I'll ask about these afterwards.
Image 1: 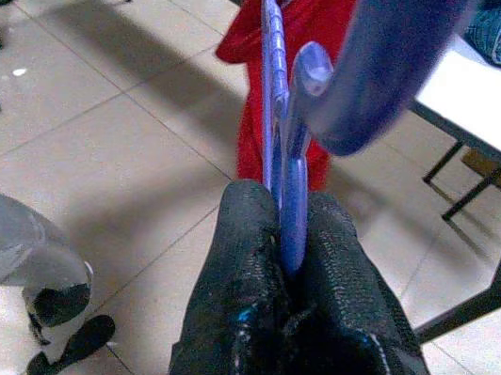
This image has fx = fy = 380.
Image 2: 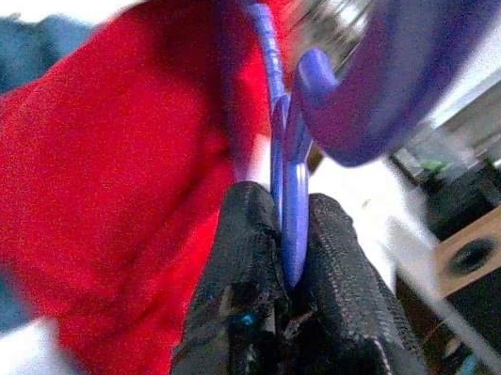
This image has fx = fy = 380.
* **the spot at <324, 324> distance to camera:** 6 centimeters
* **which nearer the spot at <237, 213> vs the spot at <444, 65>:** the spot at <444, 65>
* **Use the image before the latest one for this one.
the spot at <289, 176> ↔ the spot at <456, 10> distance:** 4 centimeters
